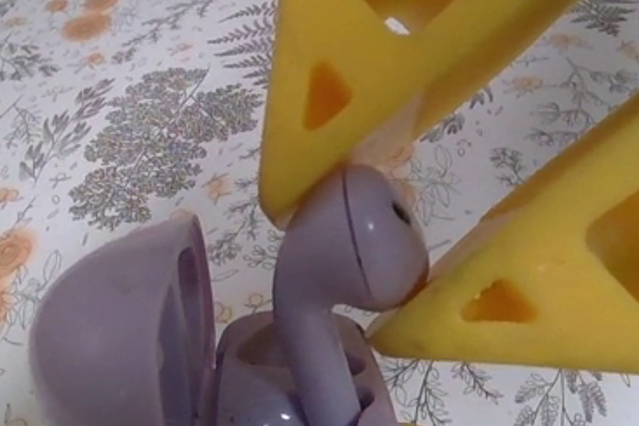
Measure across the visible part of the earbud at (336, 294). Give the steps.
True size ≈ 2.3 cm
Opposite edges: (296, 381), (389, 182)
Size in pixels = √((389 − 296)² + (381 − 182)²) = 220 px
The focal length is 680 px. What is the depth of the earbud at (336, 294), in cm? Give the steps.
Depth = focal length × true size ÷ size in pixels = 680 × 2.3 ÷ 220 = 7.1 cm
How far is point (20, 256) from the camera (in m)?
0.363
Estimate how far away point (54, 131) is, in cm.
44.2
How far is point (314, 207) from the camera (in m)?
0.067
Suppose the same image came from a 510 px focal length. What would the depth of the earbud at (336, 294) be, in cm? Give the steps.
Depth = focal length × true size ÷ size in pixels = 510 × 2.3 ÷ 220 = 5.3 cm
